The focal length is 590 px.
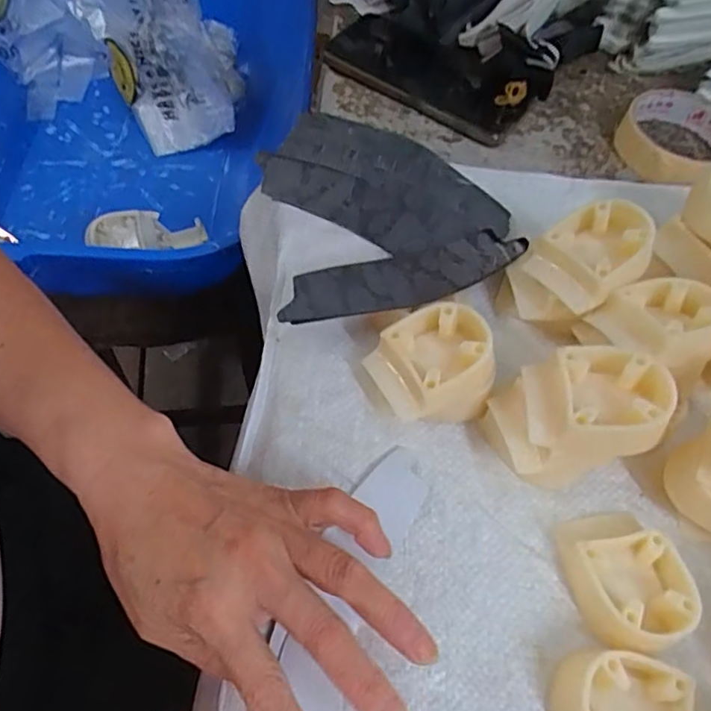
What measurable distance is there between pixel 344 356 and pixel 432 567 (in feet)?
0.398

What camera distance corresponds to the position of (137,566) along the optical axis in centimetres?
22.7

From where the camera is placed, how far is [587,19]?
564 millimetres

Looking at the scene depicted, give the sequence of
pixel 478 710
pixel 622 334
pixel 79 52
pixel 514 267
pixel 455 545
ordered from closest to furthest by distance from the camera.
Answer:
pixel 478 710 → pixel 455 545 → pixel 622 334 → pixel 514 267 → pixel 79 52

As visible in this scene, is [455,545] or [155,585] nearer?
[155,585]

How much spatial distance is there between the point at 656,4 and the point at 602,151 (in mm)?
161

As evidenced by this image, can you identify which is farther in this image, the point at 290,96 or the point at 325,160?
the point at 290,96

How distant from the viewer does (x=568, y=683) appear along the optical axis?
25.1cm

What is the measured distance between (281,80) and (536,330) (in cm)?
57.0

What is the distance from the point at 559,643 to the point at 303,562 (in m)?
0.128

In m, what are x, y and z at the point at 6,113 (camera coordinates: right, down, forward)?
(-0.474, -0.328, 0.792)

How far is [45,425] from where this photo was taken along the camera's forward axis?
25.6cm

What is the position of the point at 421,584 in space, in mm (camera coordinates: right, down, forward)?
(31, 107, 276)

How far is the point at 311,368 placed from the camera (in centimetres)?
33.1

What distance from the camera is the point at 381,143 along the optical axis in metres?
0.415

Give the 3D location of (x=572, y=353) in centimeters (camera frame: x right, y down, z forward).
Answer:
(10.2, -0.1, 28.8)

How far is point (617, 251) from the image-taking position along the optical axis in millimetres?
338

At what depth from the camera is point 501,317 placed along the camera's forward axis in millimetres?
374

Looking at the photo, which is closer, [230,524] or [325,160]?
[230,524]

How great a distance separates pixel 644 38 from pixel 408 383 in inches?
17.29

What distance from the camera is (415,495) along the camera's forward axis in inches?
11.65

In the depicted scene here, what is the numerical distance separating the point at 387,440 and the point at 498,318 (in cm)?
11.7

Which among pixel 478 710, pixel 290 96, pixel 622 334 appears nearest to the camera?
pixel 478 710
